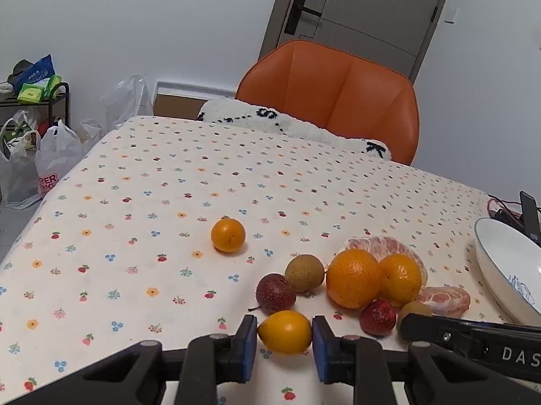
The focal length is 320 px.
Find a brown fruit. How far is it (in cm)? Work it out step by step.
Location: (304, 273)
Endpoints: (291, 260), (318, 286)
Apparent span = sqrt((318 - 291)**2 + (286 - 260)**2) = 37 px
Physical span ~ 2.6 cm
Distance = focal length * physical span / apparent span = 320 * 2.6 / 37 = 22.5 cm
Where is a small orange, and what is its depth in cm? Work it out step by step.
Location: (228, 234)
Endpoints: (221, 253), (234, 218)
Apparent span = sqrt((234 - 221)**2 + (253 - 218)**2) = 37 px
Physical span ~ 2.7 cm
Distance = focal length * physical span / apparent span = 320 * 2.7 / 37 = 23.4 cm
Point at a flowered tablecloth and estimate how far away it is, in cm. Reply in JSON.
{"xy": [154, 202], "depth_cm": 26.0}
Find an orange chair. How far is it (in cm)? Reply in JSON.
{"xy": [333, 95], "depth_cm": 78.9}
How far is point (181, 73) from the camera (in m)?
1.40
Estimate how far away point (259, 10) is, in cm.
124.9
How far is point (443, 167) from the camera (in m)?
1.38
